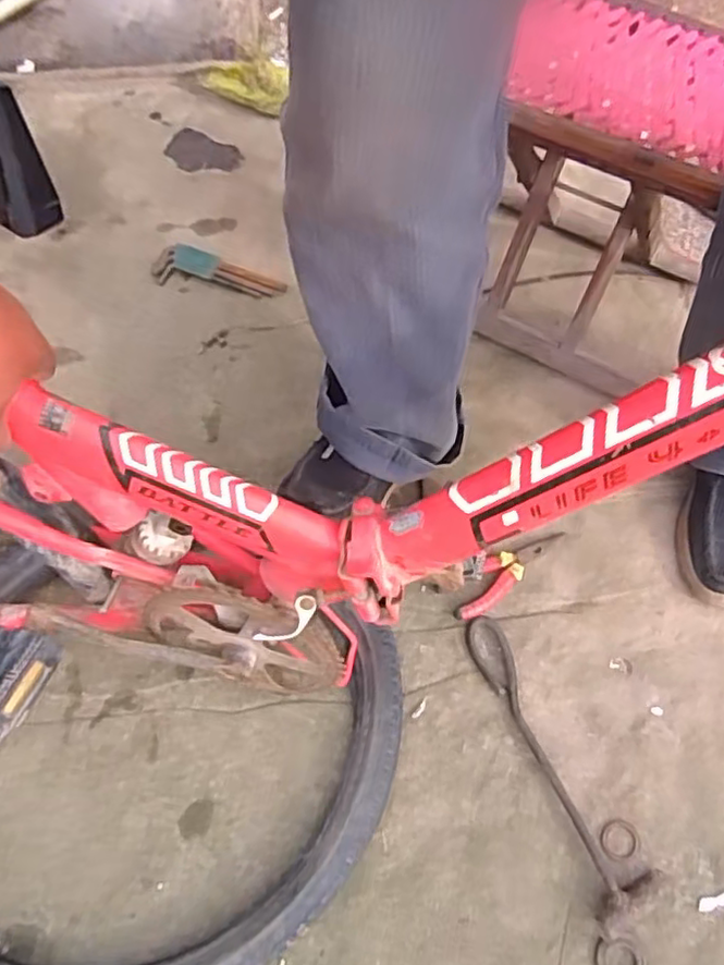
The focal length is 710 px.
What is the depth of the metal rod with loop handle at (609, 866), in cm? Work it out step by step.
Edges: (487, 616), (637, 909)
Actual size ≈ 30.3 cm
Size in the image = √((637 − 487)² + (909 − 616)²) = 329 px
Depth = focal length × actual size / size in the image = 710 × 30.3 / 329 = 65.4 cm
